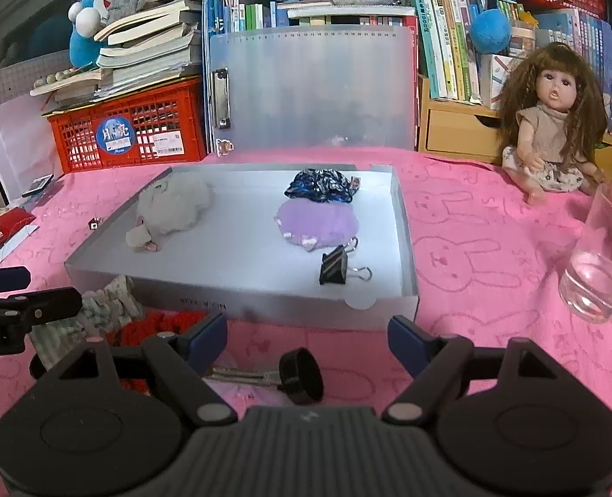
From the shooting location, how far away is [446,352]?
8.0 centimetres

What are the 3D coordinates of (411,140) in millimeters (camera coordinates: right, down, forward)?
(166, -170, 478)

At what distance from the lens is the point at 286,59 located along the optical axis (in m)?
0.444

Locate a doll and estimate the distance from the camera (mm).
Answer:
(548,123), 355 mm

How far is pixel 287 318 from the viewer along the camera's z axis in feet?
0.722

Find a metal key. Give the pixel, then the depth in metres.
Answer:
[240, 375], 0.176 metres

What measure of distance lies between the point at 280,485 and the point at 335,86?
0.509 metres

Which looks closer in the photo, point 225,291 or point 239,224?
point 225,291

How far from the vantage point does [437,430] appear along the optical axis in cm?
5.0

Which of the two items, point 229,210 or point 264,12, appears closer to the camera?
point 229,210

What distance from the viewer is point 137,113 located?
19.70 inches

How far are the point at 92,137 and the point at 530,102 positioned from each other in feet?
2.615

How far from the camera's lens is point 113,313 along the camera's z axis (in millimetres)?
192

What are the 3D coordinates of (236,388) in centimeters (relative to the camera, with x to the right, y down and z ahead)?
(-4.0, 8.1, 17.4)

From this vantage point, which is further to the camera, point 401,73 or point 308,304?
point 401,73

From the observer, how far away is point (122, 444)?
43 millimetres

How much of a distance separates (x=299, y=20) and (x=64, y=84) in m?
0.450

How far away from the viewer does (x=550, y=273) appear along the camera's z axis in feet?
0.806

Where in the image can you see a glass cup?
[600, 268]

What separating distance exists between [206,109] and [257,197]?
0.246 metres
